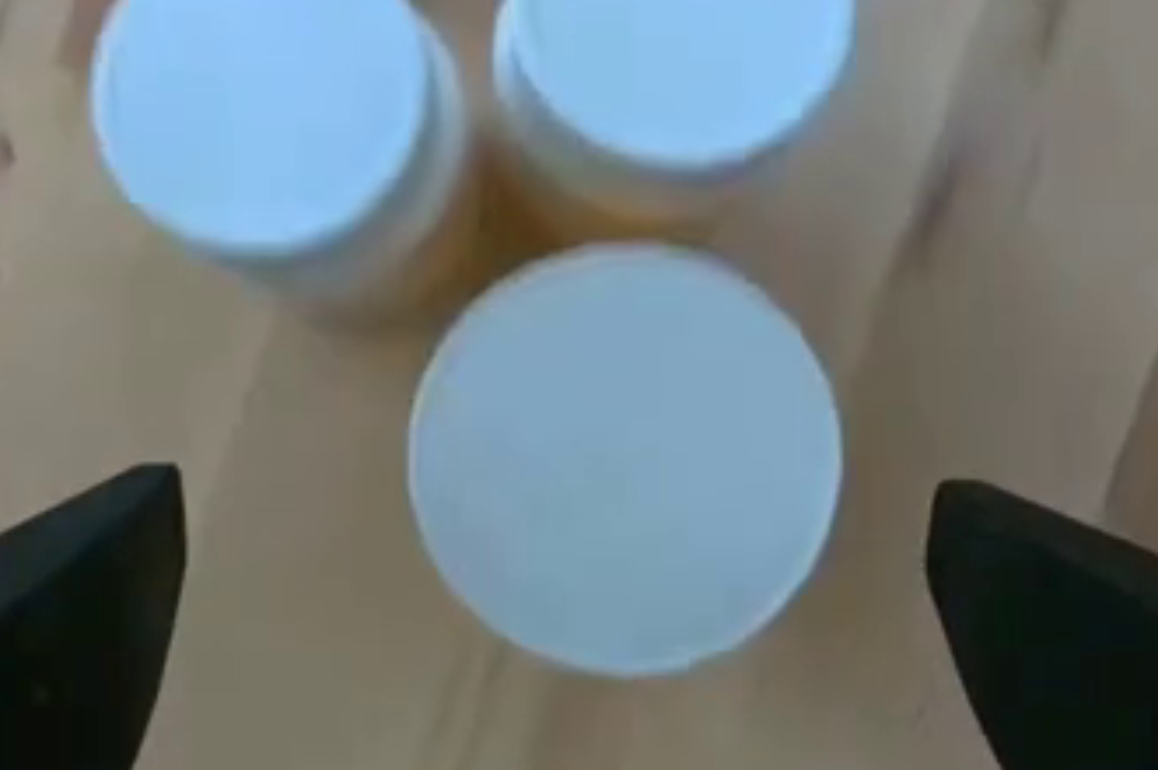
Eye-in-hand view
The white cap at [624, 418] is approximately 4 cm in width.
